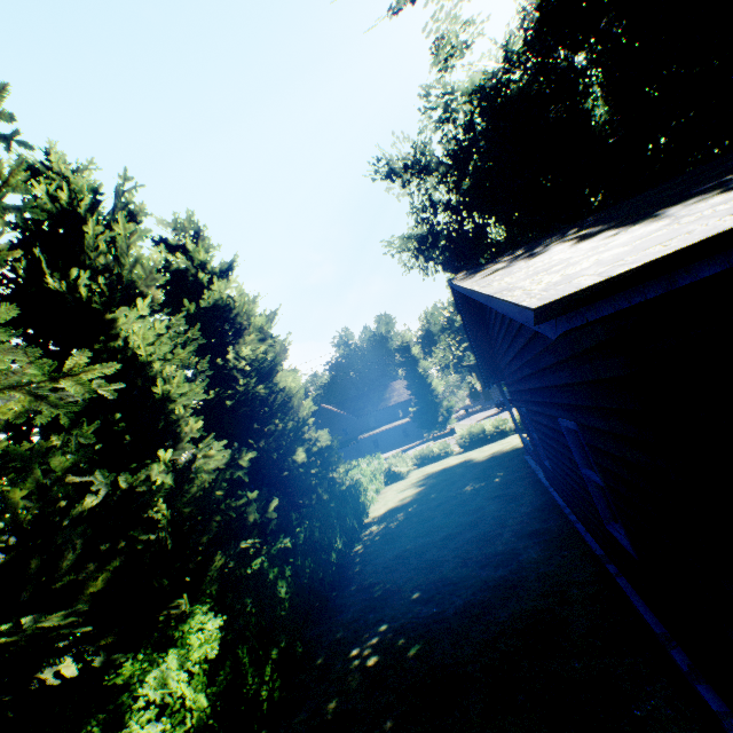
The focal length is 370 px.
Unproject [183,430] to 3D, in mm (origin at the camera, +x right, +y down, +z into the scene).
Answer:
(-3902, 1358, 7828)

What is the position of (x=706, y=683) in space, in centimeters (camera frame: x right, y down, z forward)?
(314, 293, 339)

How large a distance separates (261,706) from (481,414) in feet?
218

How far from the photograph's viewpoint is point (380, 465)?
83.1 ft

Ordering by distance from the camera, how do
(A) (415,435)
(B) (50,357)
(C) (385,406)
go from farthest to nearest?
1. (C) (385,406)
2. (A) (415,435)
3. (B) (50,357)

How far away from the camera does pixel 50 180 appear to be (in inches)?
343

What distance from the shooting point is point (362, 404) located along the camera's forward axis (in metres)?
67.1

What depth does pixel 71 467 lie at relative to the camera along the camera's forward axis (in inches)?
130

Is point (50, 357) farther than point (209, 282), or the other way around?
point (209, 282)

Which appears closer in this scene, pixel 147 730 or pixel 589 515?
pixel 147 730

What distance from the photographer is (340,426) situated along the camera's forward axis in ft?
213

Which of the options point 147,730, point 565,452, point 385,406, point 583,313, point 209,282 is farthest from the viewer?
point 385,406

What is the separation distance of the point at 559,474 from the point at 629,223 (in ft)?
21.1

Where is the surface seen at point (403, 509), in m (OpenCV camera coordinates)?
(1.57, 6.00, 15.43)

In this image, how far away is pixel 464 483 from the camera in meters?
16.0

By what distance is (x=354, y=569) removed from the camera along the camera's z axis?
10312mm

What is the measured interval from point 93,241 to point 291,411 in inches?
441

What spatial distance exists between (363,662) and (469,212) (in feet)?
72.0

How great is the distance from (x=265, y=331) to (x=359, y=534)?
1004 centimetres

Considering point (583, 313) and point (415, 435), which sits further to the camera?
point (415, 435)

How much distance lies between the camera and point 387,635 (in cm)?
645

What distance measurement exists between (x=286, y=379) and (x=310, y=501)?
6256 mm

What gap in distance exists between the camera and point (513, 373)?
27.7 feet
